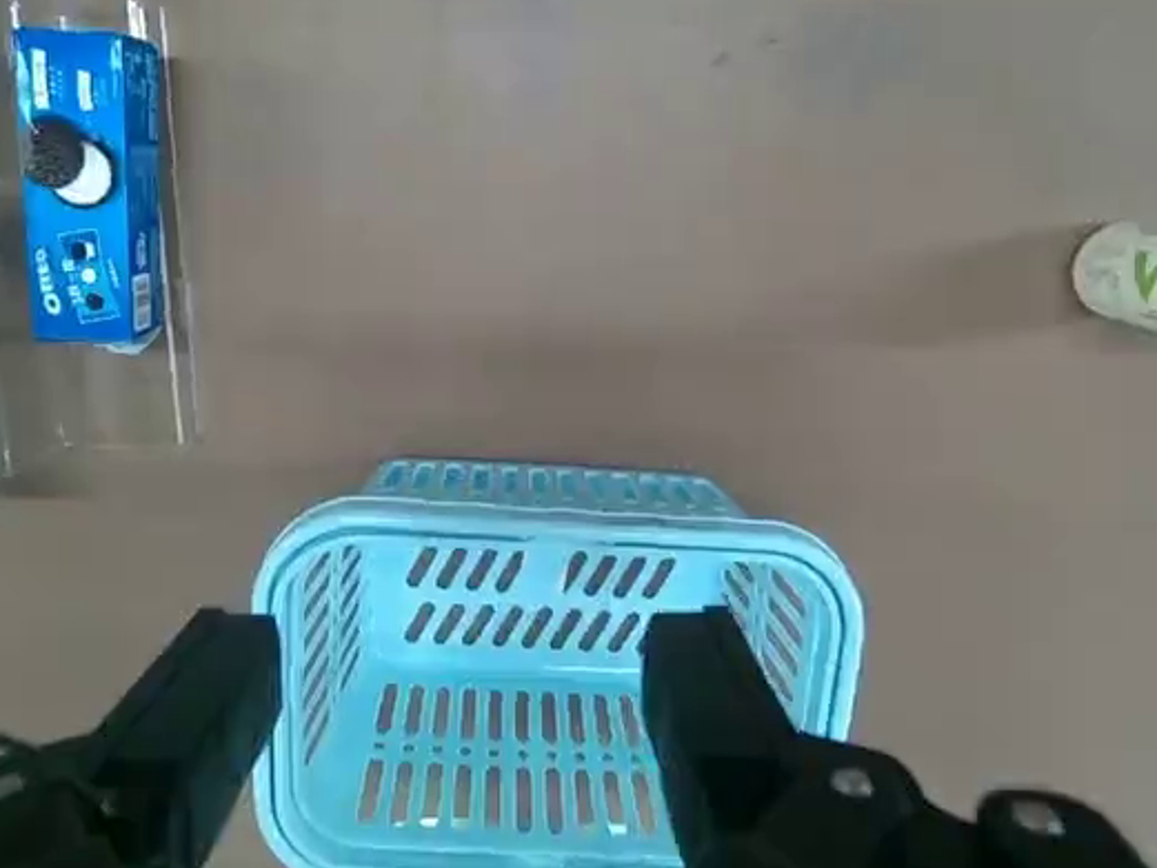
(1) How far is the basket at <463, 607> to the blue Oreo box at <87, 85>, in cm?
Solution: 42.5
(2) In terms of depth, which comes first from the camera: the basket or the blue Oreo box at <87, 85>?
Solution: blue Oreo box
